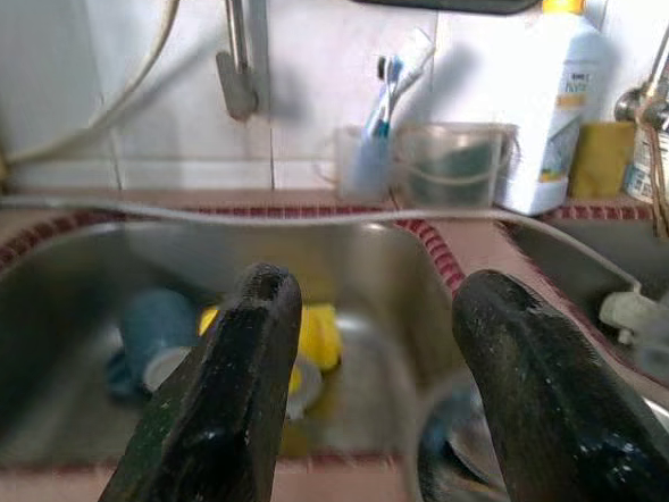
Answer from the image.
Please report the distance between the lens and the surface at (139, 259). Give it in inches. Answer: 19.7in
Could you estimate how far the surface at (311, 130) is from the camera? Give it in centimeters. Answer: 54.0cm
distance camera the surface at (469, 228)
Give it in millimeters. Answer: 466mm
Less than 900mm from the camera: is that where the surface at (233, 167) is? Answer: Yep
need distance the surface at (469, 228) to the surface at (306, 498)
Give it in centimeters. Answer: 33.6cm
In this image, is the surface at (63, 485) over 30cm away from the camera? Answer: Nope
